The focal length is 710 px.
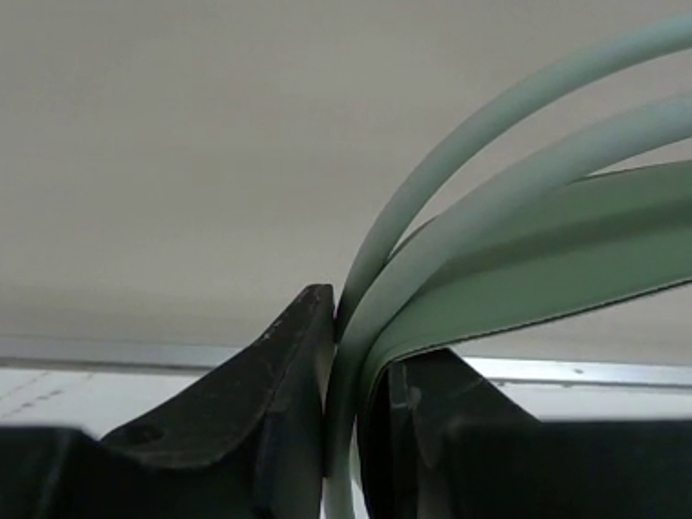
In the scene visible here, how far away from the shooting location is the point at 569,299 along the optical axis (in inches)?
3.95

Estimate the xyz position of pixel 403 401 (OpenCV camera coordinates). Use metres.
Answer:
(0.007, 0.017, 0.088)

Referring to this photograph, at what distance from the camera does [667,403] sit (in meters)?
0.664

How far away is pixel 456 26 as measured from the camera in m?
0.378

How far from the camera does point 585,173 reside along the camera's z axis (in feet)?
0.333

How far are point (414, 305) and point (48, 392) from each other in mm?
569

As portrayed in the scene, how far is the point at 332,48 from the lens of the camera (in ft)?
1.286

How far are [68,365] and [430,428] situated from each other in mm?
608

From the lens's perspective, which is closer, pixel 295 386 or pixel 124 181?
pixel 295 386

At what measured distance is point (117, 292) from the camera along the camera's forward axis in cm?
60.5

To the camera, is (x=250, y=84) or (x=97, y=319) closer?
(x=250, y=84)

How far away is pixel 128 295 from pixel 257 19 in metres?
0.311

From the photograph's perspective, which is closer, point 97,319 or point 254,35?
point 254,35

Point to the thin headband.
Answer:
(636, 46)

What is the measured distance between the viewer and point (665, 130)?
9.3cm

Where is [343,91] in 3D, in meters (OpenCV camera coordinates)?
(-0.001, -0.099, 0.419)

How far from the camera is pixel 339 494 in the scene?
126 millimetres

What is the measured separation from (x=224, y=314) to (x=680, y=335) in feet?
1.401
